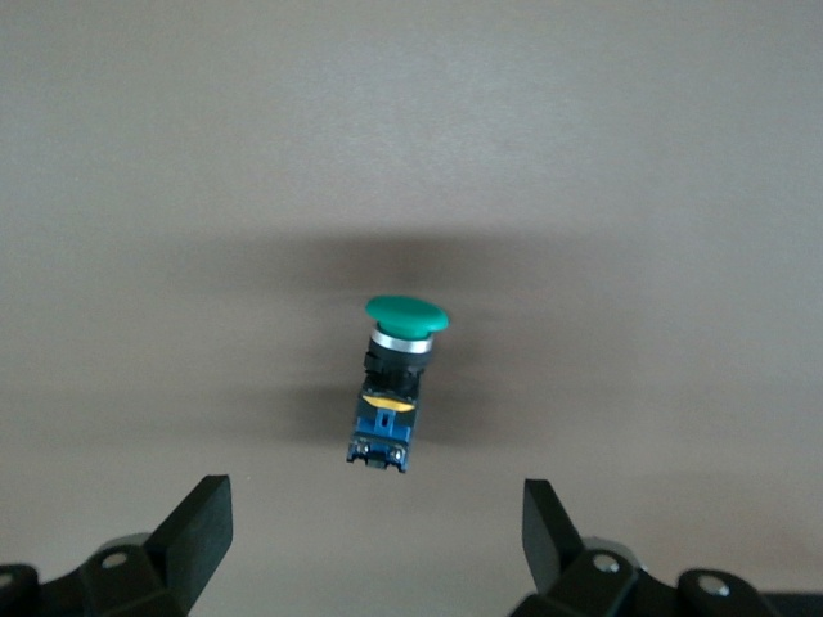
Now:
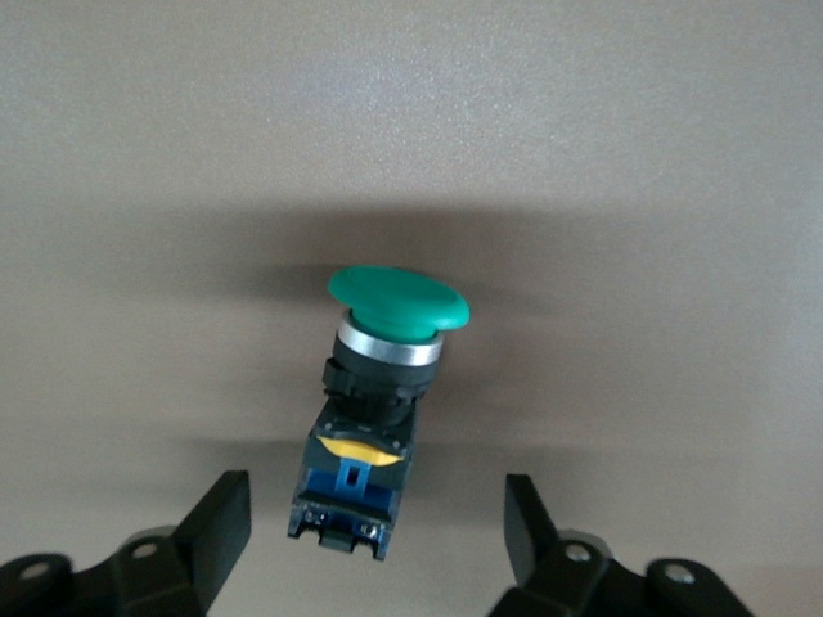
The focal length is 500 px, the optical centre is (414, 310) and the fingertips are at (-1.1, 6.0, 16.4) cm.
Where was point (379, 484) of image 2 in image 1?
[401, 424]
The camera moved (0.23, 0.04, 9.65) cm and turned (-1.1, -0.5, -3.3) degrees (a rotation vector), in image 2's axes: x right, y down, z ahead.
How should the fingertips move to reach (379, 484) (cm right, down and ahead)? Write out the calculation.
Same point in image 1: (401, 424)
Lens distortion: small
Corrected for the turn = (401, 424) rotated by (1.1, 0.5, 3.3) degrees = (399, 413)
Disparity in y = 413 - 484 = -71 px
Pixels from centre = 413 - 310 = 103 px
Depth = (focal length * move down - pixels from centre * move ahead) / disparity = (500 * 0.04 - 103 * 9.65) / (-71) = (20 - 993.95) / (-71) = -973.95 / (-71) = 13.7 cm
Right of the camera = (x - centre x) * depth / focal length = (379 - 414) * 13.7 / 500 = -1.0 cm
Down from the camera = (y - centre y) * depth / focal length = (484 - 310) * 13.7 / 500 = 4.8 cm
Offset = (right, down, depth) - fingertips = (-1.0, 4.8, 13.7) - (-1.1, 6.0, 16.4) = (0.1, -1.2, -2.7) cm
Between the fingers? maybe
